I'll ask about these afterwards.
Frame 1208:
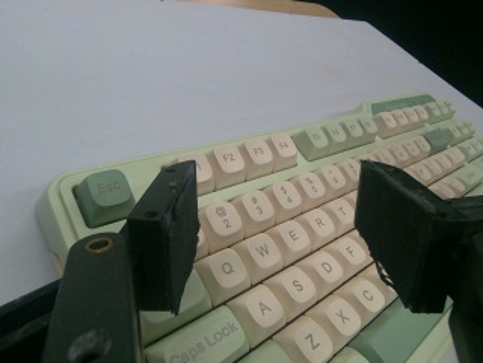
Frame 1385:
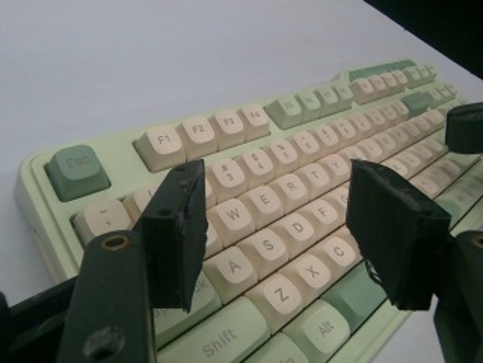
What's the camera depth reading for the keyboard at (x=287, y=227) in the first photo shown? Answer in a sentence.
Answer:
Its depth is about 149 mm.
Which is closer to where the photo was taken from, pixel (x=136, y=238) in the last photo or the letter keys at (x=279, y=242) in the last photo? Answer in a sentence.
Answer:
I'd say pixel (x=136, y=238) in the last photo.
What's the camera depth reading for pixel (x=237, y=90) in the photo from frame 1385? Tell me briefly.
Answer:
265 mm, roughly.
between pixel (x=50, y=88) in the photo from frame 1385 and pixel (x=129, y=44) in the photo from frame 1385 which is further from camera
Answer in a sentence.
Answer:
I'd go with pixel (x=129, y=44) in the photo from frame 1385.
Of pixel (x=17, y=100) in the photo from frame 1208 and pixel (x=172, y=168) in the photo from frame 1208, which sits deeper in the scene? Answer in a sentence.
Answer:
It would be pixel (x=17, y=100) in the photo from frame 1208.
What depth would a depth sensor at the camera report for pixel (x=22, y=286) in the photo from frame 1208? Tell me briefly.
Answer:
127 mm or so.
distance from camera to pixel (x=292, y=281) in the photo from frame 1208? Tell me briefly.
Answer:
Looks like 132 mm.
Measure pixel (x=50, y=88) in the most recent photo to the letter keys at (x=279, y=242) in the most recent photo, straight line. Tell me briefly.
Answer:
About 172 mm.
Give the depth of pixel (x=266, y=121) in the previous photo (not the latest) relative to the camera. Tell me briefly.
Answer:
Estimated at 260 mm.
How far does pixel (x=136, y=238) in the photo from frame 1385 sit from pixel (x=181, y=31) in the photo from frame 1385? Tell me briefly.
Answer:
Somewhere around 275 mm.
